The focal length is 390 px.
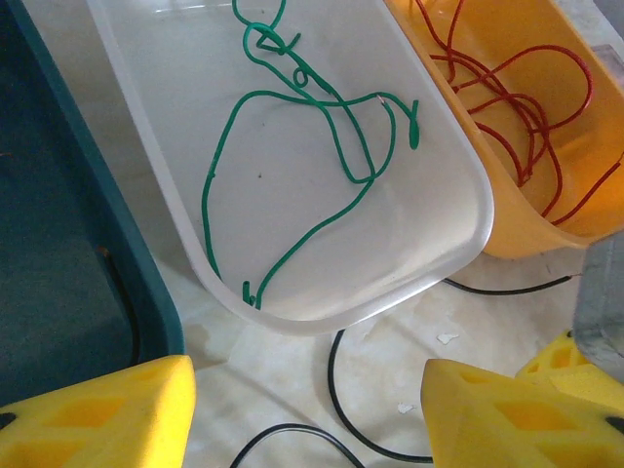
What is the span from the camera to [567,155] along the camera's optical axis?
0.320 m

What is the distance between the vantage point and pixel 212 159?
0.759 ft

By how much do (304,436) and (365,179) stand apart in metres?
0.156

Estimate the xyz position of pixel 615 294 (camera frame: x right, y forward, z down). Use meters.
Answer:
(0.078, 0.095, 0.014)

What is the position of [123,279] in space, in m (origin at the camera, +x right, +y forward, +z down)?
(-0.086, 0.181, 0.020)

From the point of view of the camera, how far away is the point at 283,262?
22.2cm

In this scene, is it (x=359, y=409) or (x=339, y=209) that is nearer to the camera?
(x=359, y=409)

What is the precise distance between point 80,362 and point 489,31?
39.2 centimetres

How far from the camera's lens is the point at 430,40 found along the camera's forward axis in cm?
33.2

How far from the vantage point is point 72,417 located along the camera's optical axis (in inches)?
2.74

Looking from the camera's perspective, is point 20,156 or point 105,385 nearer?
point 105,385

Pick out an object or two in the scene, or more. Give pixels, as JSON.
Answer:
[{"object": "green cable", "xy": [336, 127]}, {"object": "black strand", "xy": [332, 389]}, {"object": "red cable", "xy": [507, 97]}]

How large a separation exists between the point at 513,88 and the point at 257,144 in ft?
0.805

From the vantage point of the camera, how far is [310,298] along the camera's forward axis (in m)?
0.220

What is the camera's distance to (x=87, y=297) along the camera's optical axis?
0.183 m

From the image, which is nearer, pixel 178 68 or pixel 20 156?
pixel 20 156

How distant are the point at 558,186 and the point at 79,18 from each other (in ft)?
1.219

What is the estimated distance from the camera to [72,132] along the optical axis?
147 millimetres
